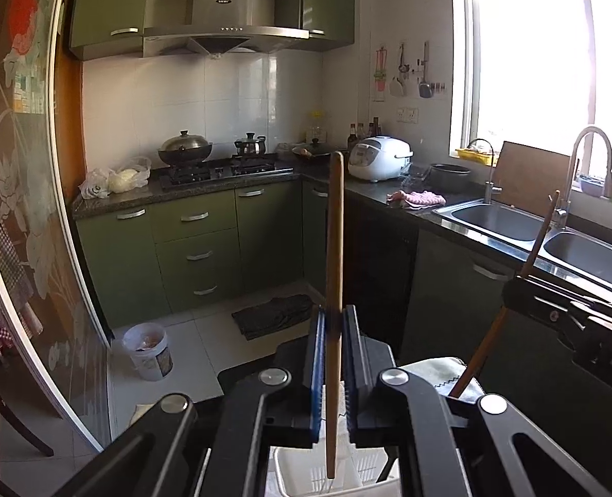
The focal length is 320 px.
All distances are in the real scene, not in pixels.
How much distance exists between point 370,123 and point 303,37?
67.2cm

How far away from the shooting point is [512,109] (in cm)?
118.9

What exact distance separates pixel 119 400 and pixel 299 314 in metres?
1.122

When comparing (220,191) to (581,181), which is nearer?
(581,181)

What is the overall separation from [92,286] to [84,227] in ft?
1.147

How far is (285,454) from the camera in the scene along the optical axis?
253 mm

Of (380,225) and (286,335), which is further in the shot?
(286,335)

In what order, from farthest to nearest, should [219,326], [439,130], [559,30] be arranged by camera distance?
[219,326] → [439,130] → [559,30]

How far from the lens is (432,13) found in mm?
1274

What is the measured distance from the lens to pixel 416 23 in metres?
1.380

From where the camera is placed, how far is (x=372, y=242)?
1.329 meters

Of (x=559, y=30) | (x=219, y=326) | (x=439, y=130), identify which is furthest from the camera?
(x=219, y=326)

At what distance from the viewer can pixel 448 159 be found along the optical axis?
4.906 feet

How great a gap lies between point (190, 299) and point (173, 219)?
0.487 metres

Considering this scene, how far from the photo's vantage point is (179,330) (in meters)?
1.700

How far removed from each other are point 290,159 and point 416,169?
0.843 m

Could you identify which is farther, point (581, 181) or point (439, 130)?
point (439, 130)

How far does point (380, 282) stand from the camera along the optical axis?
53.10 inches

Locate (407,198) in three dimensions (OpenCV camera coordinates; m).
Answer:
(0.369, -0.183, 1.107)

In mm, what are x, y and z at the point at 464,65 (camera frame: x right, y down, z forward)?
(815, -964, 1311)

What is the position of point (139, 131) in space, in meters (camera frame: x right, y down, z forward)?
(-1.061, -0.714, 1.697)

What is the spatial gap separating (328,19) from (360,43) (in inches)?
10.79

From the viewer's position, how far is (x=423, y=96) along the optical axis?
1.520 m
